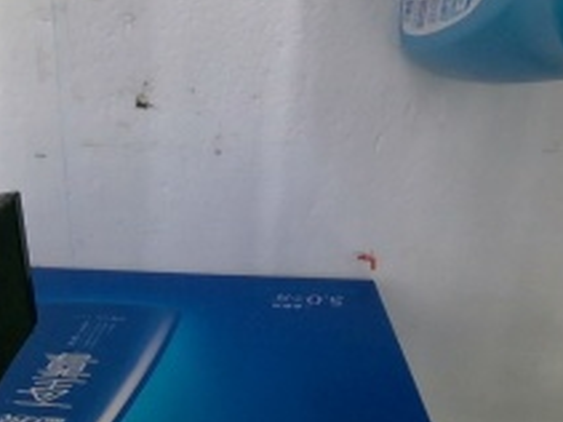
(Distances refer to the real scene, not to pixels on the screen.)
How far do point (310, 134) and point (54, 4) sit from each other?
135 millimetres

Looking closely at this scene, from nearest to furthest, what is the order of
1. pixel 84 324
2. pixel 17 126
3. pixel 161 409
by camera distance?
pixel 161 409
pixel 84 324
pixel 17 126

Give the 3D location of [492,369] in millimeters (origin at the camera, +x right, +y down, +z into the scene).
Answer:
(110, 83, 311)

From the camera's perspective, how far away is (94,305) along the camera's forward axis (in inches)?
9.87

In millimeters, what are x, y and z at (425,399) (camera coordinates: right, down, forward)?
(76, 100, 314)

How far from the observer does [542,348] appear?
308 mm

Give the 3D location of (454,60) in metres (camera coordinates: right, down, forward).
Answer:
(0.059, -0.051, 0.198)

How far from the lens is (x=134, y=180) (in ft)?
0.926

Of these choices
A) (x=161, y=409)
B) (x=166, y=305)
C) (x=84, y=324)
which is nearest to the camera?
(x=161, y=409)

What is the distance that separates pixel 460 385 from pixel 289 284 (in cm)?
11.0

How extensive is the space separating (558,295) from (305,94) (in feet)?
0.539

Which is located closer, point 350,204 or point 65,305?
point 65,305

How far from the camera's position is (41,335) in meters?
0.223

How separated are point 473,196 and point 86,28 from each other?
0.202 m

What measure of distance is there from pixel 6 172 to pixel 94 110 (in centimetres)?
5.6

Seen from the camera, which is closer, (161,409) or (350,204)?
(161,409)

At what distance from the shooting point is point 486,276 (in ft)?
0.977

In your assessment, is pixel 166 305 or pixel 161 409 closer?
pixel 161 409

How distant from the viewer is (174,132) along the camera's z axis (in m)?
0.277

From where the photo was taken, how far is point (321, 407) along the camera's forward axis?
0.188 meters

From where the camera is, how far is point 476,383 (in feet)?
1.025

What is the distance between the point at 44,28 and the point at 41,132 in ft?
0.162

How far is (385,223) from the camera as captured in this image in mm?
290
